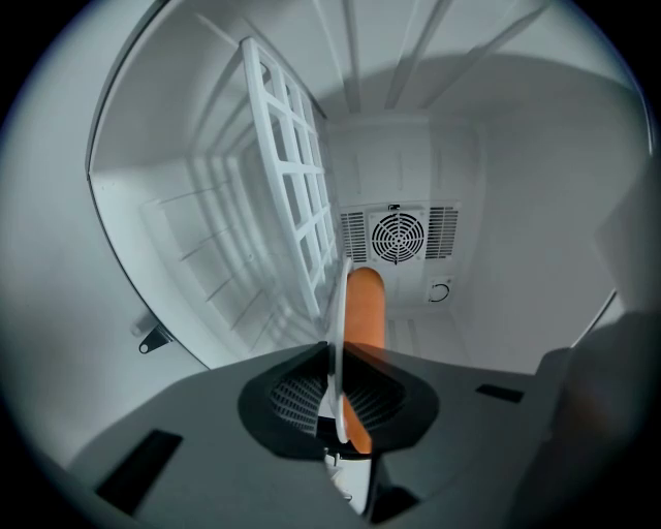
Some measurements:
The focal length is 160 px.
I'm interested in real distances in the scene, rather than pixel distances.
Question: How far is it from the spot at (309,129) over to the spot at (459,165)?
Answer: around 22.2 centimeters

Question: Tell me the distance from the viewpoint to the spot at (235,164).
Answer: around 21.3 centimeters

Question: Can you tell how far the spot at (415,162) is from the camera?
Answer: around 18.7 centimeters

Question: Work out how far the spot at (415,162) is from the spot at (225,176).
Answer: around 29.2 centimeters

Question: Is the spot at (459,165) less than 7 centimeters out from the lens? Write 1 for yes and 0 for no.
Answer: 0

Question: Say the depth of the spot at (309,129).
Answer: around 10.4 centimeters

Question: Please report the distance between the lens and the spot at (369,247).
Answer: around 27.0 centimeters

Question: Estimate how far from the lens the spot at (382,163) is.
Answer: around 19.8 centimeters

